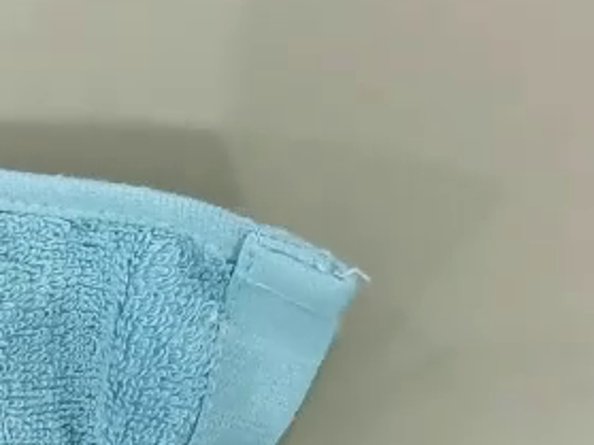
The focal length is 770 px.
Operator: Camera-to-spot at pixel <275, 20> range (mm)? Return JSON.
Robot: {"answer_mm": 135}
Operator: From this vantage point, how far off is the spot at pixel <420, 175> (mm)? Return JSON.
Robot: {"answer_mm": 144}
Operator: What is the depth value of the spot at pixel <231, 326> (mm)? Return JSON.
Robot: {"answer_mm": 124}
Operator: At what distance from the camera does the spot at pixel <416, 401> appear (mm)? Return JSON.
Robot: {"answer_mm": 153}
Operator: From where the camera is, is the spot at pixel <516, 190> the more distant one compared to the spot at pixel <113, 433>? Return JSON.
Robot: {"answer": true}
Operator: How far away from the viewer does the spot at pixel <435, 190> sit (mm)? Return JSON.
Robot: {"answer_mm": 145}
Operator: Could you work out the distance between the spot at pixel <420, 175> and the spot at pixel <275, 20> (mm)? Return JSON.
Robot: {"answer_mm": 39}
